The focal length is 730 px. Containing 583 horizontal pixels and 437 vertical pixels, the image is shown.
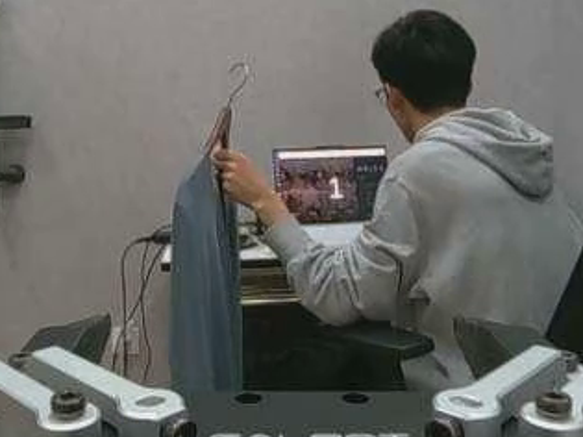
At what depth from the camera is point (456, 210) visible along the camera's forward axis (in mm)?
1240

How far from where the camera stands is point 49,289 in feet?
7.513

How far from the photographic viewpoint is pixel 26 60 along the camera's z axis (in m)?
2.191

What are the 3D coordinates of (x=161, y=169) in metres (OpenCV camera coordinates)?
(-0.407, -0.155, 2.273)

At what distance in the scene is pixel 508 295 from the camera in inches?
49.28

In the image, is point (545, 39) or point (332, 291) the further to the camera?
point (545, 39)

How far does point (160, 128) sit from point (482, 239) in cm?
128.8

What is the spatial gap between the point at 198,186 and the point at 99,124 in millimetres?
1115

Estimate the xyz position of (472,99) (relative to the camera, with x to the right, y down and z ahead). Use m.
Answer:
(0.575, -0.381, 2.321)

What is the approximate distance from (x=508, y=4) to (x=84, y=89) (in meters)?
1.365

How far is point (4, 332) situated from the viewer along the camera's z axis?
2294 mm

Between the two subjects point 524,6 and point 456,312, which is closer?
point 456,312

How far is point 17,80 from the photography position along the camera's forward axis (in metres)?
2.197

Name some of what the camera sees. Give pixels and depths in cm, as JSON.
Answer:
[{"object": "garment", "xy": [208, 286], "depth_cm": 123.8}]

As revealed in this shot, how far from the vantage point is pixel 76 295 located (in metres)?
2.300

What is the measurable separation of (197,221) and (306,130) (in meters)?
1.118

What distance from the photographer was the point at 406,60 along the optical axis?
1364mm
